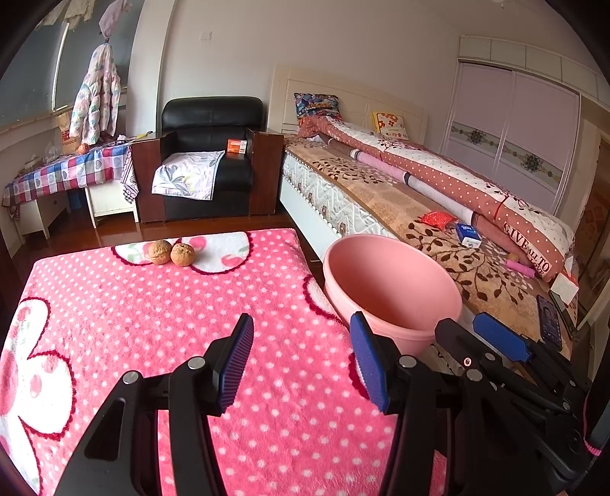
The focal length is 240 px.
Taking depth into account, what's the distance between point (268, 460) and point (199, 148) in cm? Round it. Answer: I'd say 174 centimetres.
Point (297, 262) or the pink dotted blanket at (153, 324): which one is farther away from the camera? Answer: Point (297, 262) is further away.
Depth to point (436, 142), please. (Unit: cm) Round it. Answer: Looks like 237 centimetres.
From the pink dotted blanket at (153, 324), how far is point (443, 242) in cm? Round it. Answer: 58 centimetres or so.
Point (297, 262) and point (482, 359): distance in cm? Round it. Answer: Roughly 29 centimetres.
